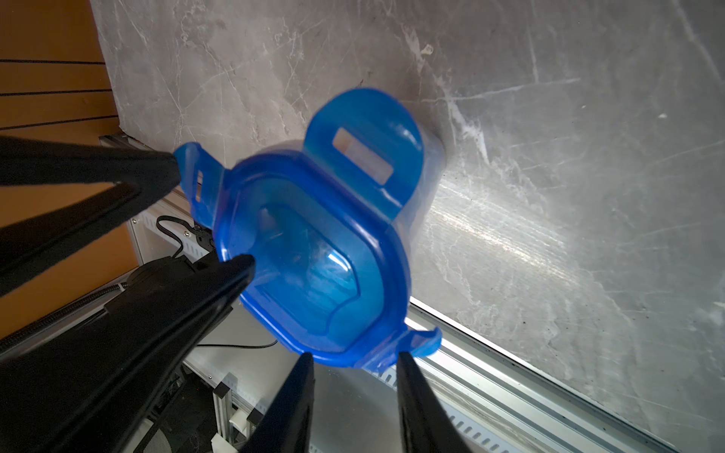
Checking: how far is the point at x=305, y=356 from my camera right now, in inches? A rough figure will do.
4 inches

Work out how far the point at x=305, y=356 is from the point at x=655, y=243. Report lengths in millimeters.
227 millimeters

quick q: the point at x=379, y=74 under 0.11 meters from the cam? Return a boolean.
False

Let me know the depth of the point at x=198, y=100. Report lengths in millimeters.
284 millimeters

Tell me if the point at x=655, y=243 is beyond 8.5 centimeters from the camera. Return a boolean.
True

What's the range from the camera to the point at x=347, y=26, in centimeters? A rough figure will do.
19 centimeters

